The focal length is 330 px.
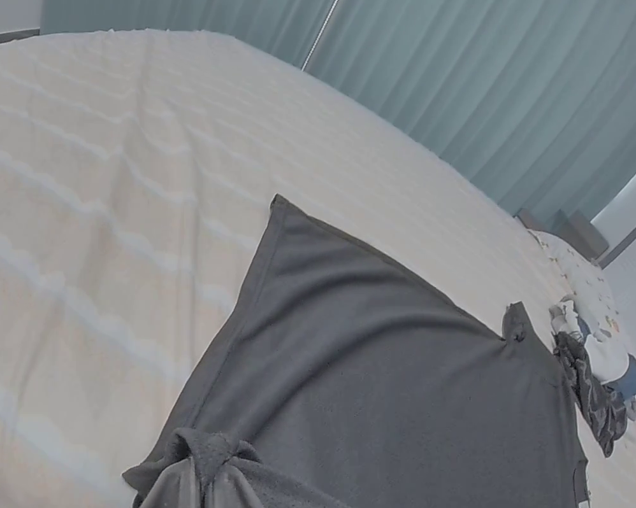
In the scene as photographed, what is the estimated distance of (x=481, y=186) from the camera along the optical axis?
179.9cm

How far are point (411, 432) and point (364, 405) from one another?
0.052 metres

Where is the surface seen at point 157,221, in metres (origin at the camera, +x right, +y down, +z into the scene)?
(-0.130, -0.030, 0.254)

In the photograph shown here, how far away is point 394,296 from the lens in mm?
369

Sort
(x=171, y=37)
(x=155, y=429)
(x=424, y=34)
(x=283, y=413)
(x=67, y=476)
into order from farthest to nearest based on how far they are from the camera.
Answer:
(x=424, y=34) → (x=171, y=37) → (x=283, y=413) → (x=155, y=429) → (x=67, y=476)

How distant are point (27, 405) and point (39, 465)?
0.032 m

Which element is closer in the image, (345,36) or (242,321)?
(242,321)

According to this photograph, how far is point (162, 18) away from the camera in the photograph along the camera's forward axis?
146.2 cm

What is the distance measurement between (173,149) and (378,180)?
421 millimetres

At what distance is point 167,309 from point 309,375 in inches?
4.28

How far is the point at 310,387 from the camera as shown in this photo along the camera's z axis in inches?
8.68

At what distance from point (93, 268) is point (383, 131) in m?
1.071

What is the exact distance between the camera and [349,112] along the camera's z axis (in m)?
1.048

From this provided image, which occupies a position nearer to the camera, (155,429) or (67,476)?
(67,476)

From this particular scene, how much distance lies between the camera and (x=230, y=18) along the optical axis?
57.60 inches

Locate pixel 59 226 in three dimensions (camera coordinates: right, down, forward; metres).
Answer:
(-0.182, -0.026, 0.191)

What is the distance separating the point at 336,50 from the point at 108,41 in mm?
1218

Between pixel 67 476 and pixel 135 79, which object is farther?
pixel 135 79

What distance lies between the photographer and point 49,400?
119 millimetres

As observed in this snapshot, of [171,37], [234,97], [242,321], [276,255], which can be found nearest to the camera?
[242,321]

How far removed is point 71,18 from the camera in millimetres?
1442

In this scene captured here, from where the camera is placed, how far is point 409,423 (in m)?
0.258

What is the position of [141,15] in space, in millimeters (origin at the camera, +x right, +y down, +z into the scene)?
(-835, -1358, 1451)
